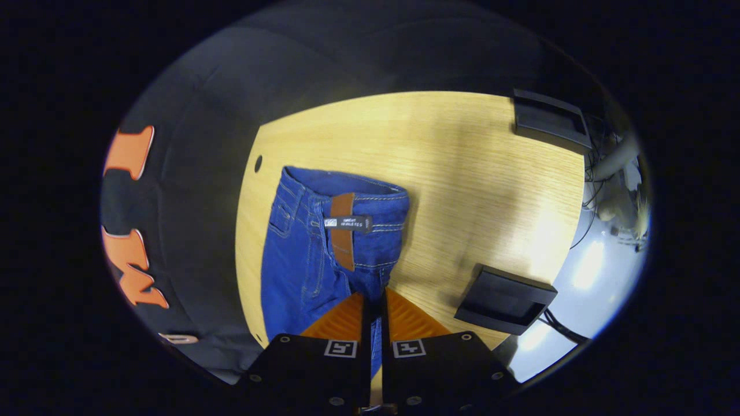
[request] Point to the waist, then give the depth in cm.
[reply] [347, 200], 15.1 centimeters
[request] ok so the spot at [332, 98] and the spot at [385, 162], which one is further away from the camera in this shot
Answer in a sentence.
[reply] Of the spot at [332, 98] and the spot at [385, 162], the one farther from the camera is the spot at [332, 98].
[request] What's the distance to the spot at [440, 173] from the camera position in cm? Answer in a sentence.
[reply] The z-distance from the camera to the spot at [440, 173] is 15.9 centimeters.
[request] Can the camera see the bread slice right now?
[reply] no
